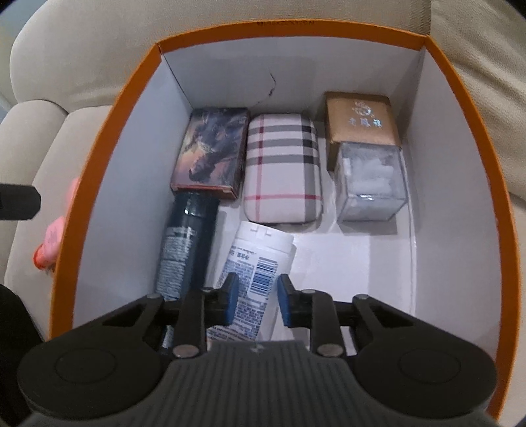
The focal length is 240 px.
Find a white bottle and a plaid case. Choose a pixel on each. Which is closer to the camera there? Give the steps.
White bottle: pixel (260, 263), depth ~ 14.5 cm
Plaid case: pixel (283, 164), depth ~ 19.5 cm
Comparison: 14.5 < 19.5
Closer: white bottle
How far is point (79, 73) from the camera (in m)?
0.290
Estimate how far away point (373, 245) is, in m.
0.173
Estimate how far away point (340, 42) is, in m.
0.129
